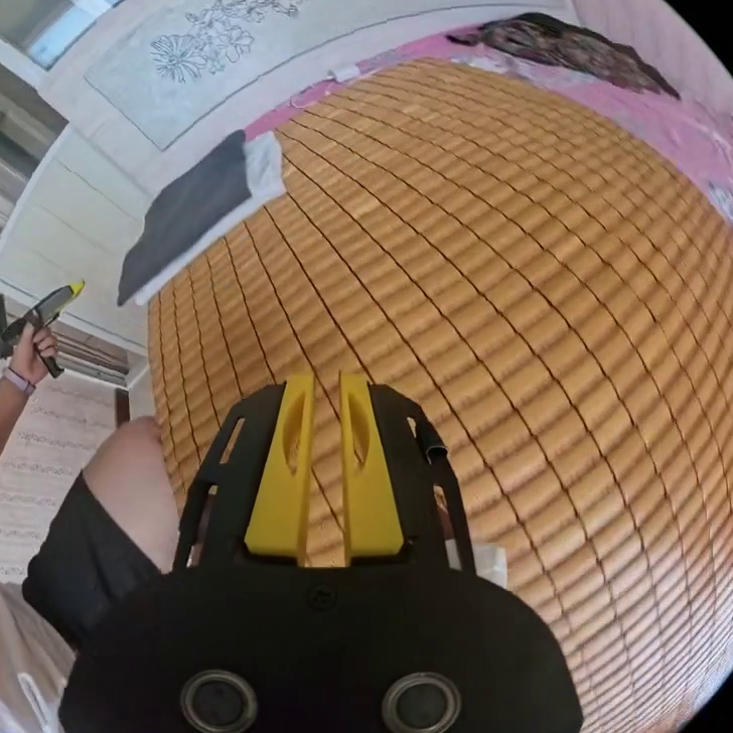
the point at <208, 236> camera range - 34.0 cm
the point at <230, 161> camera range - 38.5 cm
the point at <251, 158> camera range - 37.6 cm
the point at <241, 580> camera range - 4.1 cm
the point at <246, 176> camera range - 35.6 cm
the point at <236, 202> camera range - 33.7 cm
